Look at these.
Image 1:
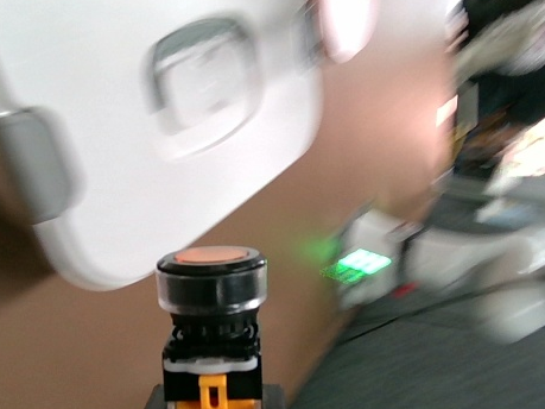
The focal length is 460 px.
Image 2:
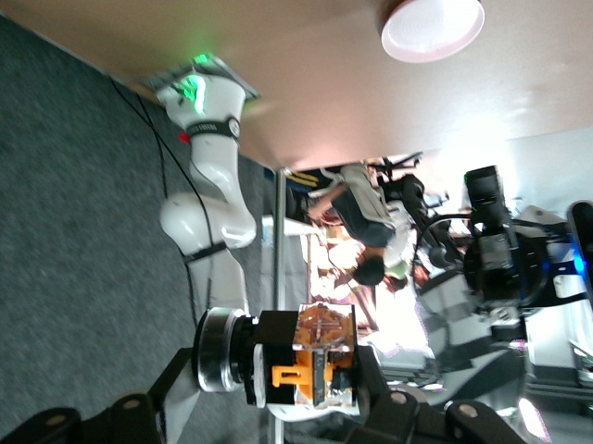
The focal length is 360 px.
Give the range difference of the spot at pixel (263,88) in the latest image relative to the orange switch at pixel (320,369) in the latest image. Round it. by 0.79 m
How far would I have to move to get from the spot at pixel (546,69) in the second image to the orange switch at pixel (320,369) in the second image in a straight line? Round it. I'd say 1.03 m.
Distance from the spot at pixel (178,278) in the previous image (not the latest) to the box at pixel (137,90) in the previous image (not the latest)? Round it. approx 0.23 m
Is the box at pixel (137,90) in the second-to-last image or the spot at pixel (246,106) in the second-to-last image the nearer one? The box at pixel (137,90) in the second-to-last image is closer.
